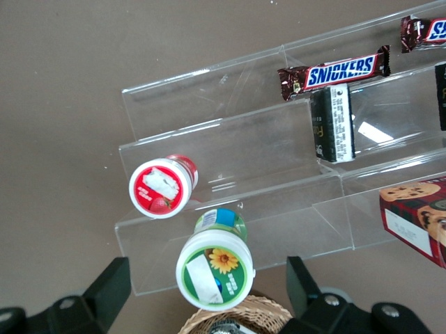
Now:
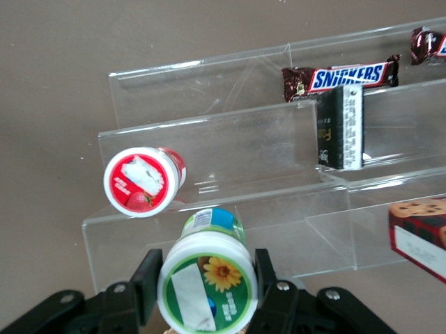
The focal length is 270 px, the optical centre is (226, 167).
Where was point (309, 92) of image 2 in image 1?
[305, 89]
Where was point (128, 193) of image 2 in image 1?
[150, 199]
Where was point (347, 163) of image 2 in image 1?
[339, 156]
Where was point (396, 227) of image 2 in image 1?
[385, 210]
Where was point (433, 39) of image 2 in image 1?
[421, 26]
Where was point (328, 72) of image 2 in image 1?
[321, 68]
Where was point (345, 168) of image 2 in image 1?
[338, 161]
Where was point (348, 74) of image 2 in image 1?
[340, 69]
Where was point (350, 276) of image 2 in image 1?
[359, 255]
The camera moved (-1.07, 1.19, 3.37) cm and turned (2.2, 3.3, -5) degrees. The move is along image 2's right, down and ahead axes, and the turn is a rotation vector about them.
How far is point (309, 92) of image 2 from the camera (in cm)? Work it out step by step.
Same point in image 1: (305, 89)
Lens distortion: small
Without the rotation = (305, 89) rotated by (-2.2, -3.3, 5) degrees = (294, 108)
Shift in y = 108 - 92 = 16 px
Pixels from centre = 108 - 167 = -59 px
Depth = (focal length × move down - pixels from centre × move ahead) / shift = (270 × 1.19 - (-59) × 3.37) / 16 = (321.3 - (-198.83)) / 16 = 520.13 / 16 = 32.5 cm
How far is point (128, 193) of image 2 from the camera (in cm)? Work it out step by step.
Same point in image 1: (150, 199)
Lens distortion: small
Without the rotation = (150, 199) rotated by (-2.2, -3.3, 5) degrees = (129, 203)
Shift in y = 203 - 193 = 10 px
Pixels from centre = 203 - 167 = 36 px
Depth = (focal length × move down - pixels from centre × move ahead) / shift = (270 × 1.19 - 36 × 3.37) / 10 = (321.3 - 121.32) / 10 = 199.98 / 10 = 20.0 cm
